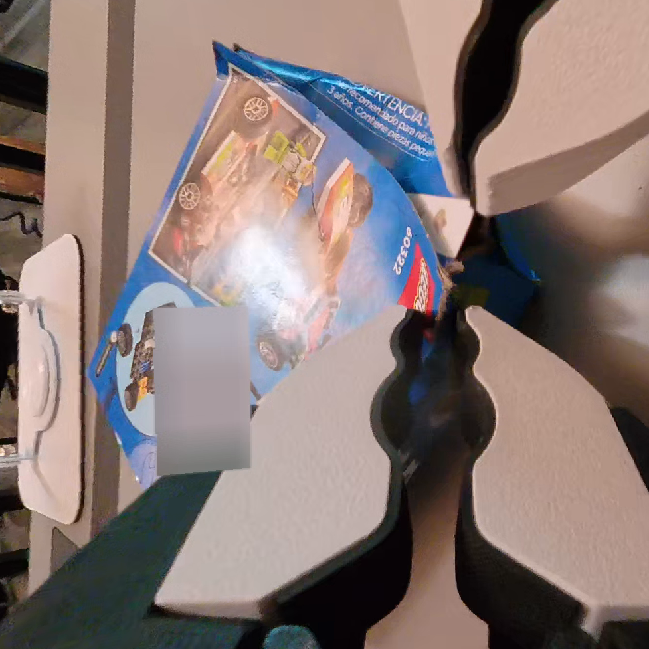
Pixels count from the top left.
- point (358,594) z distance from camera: 68 mm
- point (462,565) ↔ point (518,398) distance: 33 mm
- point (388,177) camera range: 153 mm
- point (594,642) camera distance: 52 mm
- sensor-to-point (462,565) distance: 69 mm
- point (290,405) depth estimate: 97 mm
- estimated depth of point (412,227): 141 mm
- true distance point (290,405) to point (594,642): 60 mm
